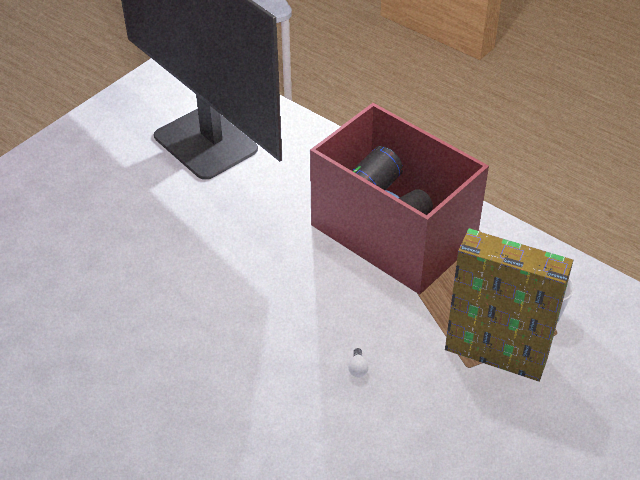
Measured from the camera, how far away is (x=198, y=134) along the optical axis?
239.3 centimetres

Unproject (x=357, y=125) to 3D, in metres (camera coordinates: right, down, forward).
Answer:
(0.079, -0.241, 2.119)

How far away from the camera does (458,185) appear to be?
6.840ft

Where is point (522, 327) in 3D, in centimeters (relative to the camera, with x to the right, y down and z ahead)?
(36.7, 15.8, 182.1)

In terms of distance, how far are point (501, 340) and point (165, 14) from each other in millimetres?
1018

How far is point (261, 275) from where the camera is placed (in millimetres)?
2099

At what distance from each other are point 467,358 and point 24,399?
0.846m

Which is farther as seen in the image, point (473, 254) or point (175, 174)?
point (175, 174)

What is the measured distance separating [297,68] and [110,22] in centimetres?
84.6

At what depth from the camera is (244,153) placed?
92.34 inches

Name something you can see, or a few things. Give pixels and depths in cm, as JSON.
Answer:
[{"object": "bulb", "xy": [358, 364], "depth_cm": 189.5}]

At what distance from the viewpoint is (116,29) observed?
13.620ft

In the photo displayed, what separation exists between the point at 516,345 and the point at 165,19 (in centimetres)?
104.4

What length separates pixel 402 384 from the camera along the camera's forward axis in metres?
1.908

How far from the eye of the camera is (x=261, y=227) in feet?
7.200

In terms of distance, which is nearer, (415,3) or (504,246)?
(504,246)

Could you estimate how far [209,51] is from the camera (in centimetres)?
213.0

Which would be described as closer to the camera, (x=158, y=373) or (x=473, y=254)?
(x=473, y=254)
